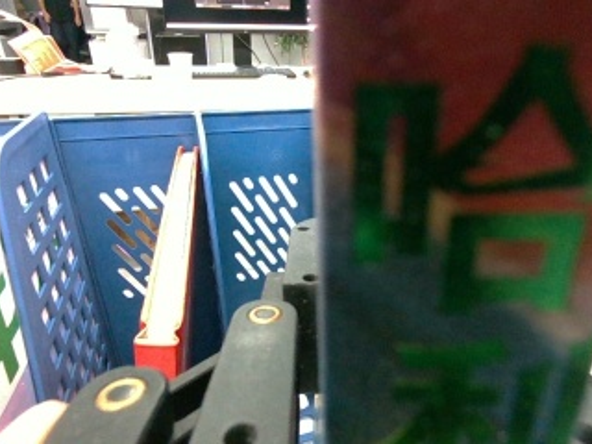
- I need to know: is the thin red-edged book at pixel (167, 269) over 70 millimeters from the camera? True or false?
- True
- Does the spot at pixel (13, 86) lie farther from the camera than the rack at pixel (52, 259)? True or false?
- True
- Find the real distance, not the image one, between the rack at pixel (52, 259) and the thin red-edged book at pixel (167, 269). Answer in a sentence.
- The 3D distance between the rack at pixel (52, 259) and the thin red-edged book at pixel (167, 269) comes to 115 millimeters.
